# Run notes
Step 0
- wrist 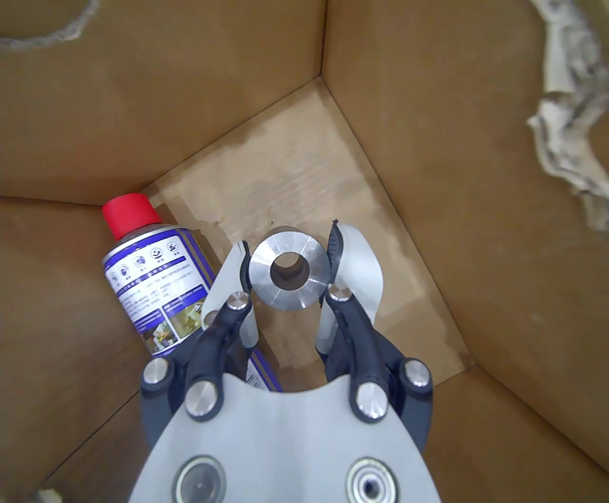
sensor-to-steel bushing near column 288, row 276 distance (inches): 4.7
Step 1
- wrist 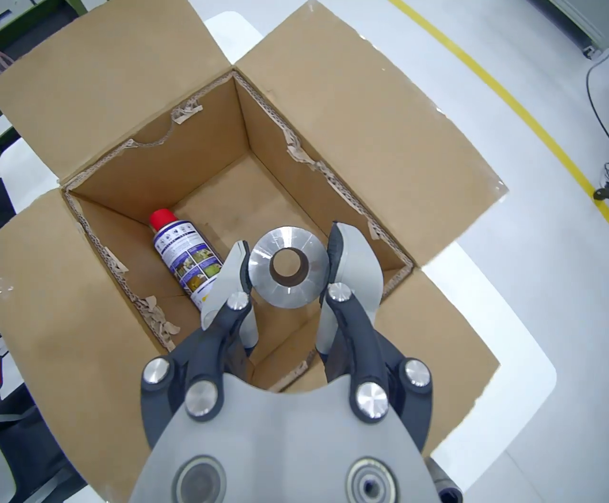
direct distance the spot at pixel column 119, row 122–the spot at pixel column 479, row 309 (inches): 22.4
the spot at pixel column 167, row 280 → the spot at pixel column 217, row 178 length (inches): 7.5
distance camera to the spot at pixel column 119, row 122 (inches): 9.0
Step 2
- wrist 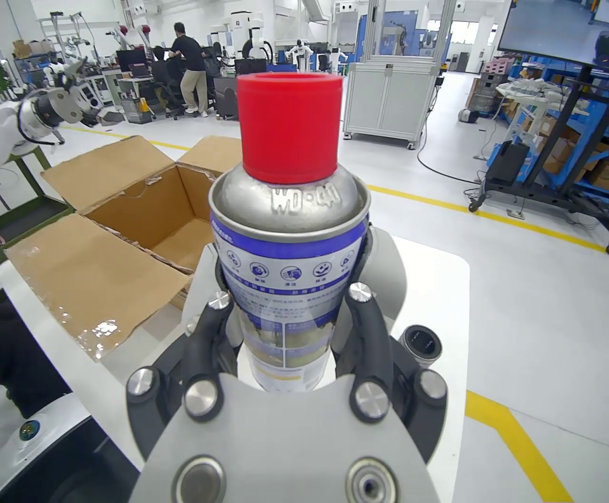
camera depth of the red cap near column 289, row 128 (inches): 2.5
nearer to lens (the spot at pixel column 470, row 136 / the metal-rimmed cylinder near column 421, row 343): metal-rimmed cylinder near column 421, row 343
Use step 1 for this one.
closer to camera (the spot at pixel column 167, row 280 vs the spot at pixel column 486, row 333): spot at pixel column 167, row 280
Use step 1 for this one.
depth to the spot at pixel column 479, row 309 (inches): 14.5
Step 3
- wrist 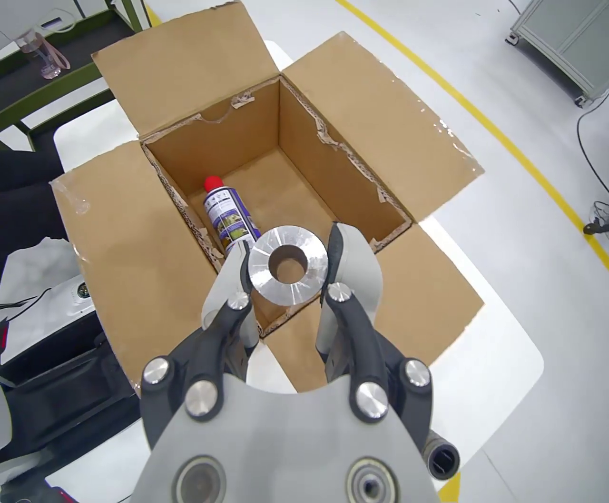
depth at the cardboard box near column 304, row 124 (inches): 14.2
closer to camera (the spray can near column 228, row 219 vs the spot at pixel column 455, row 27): spray can near column 228, row 219
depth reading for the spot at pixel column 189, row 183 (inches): 16.3
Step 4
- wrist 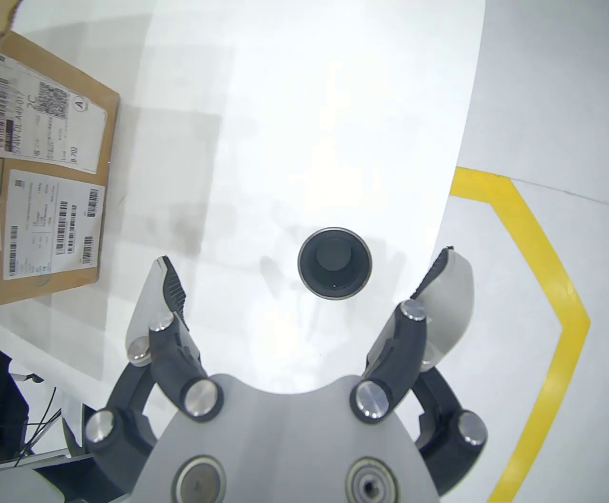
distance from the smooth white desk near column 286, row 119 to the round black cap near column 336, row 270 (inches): 6.3
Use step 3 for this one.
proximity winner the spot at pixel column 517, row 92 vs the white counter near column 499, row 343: white counter near column 499, row 343
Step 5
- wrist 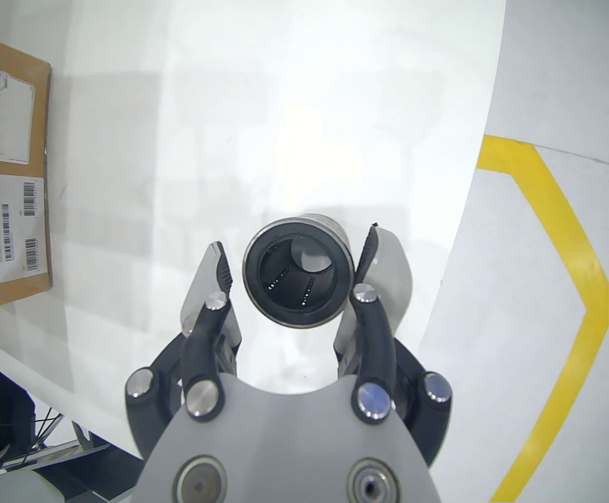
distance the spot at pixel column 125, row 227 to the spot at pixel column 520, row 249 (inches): 38.1
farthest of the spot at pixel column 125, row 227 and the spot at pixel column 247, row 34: spot at pixel column 125, row 227
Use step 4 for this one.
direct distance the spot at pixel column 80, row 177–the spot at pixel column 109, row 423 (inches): 10.7
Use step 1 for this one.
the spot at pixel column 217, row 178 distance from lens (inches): 15.4
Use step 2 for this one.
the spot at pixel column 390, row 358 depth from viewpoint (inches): 2.6
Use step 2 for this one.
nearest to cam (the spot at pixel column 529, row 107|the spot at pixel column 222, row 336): spot at pixel column 222, row 336
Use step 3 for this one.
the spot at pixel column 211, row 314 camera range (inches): 3.6
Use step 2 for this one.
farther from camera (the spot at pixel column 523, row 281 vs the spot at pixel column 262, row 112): spot at pixel column 523, row 281
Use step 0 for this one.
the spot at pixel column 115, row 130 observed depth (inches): 5.0
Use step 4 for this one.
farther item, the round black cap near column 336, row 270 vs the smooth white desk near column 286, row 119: smooth white desk
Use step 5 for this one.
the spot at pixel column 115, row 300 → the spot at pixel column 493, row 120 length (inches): 38.3
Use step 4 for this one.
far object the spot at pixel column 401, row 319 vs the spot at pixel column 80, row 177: spot at pixel column 80, row 177
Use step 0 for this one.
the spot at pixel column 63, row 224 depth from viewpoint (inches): 5.9
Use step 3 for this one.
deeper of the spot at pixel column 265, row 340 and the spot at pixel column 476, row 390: spot at pixel column 476, row 390
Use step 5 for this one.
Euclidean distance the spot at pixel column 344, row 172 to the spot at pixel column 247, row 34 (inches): 4.8
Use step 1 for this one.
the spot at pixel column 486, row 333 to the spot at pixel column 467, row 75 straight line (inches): 62.4
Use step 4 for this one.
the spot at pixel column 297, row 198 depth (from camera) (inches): 9.1
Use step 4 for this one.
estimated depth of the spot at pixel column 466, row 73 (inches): 7.6
